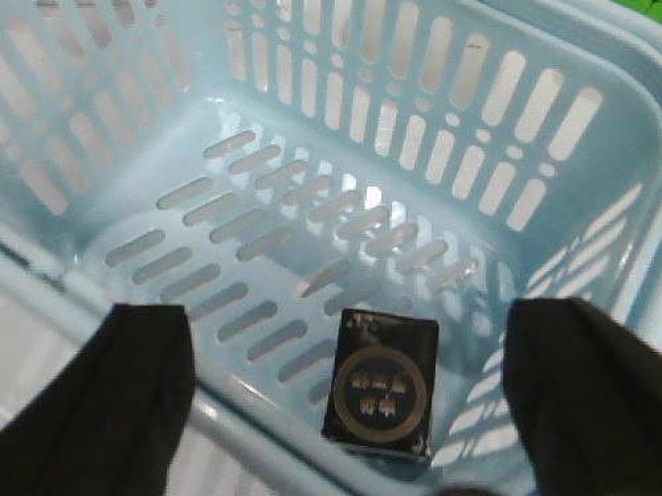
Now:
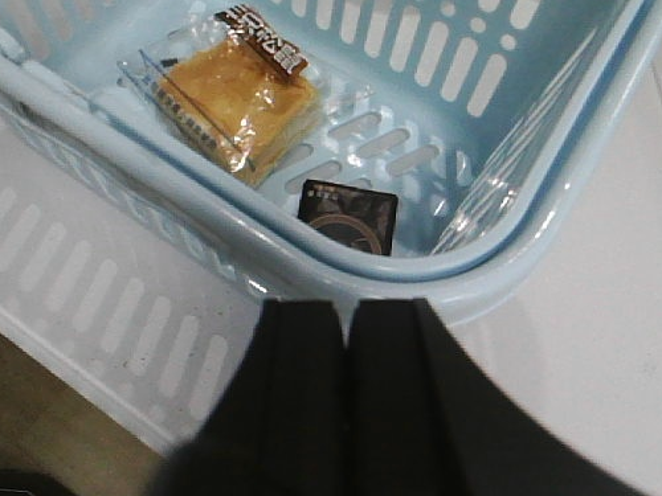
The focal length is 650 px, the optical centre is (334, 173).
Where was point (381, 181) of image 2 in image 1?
[422, 299]
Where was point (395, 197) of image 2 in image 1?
[436, 324]
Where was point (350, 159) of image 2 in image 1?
[388, 275]
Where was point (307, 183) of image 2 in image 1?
[346, 311]
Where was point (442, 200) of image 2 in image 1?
[485, 318]
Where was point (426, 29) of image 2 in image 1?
[462, 151]
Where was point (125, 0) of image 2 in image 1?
[161, 120]
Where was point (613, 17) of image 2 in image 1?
[659, 191]
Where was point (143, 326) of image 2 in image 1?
[187, 466]
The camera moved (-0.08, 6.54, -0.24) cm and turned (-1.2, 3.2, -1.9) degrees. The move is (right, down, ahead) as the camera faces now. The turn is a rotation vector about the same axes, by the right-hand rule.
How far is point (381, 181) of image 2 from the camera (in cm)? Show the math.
Same point in image 1: (422, 299)
Lens distortion: small
With the camera's turn undone = (422, 299) rotated by (1.2, -3.2, 1.9) degrees = (381, 286)
Parallax in y = 286 - 181 = 105 px
Pixels from centre = 286 - 173 = 113 px
Depth = (focal length · move down - pixels from centre · move ahead) / parallax = (650 · 6.54 - 113 · (-0.24)) / 105 = (4251 - (-27.12)) / 105 = 4278.12 / 105 = 40.7 cm
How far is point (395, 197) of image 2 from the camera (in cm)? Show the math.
Same point in image 1: (436, 324)
Lens distortion: small
With the camera's turn undone = (436, 324) rotated by (1.2, -3.2, 1.9) degrees = (394, 311)
Parallax in y = 311 - 197 = 114 px
Pixels from centre = 311 - 173 = 138 px
Depth = (focal length · move down - pixels from centre · move ahead) / parallax = (650 · 6.54 - 138 · (-0.24)) / 114 = (4251 - (-33.12)) / 114 = 4284.12 / 114 = 37.6 cm
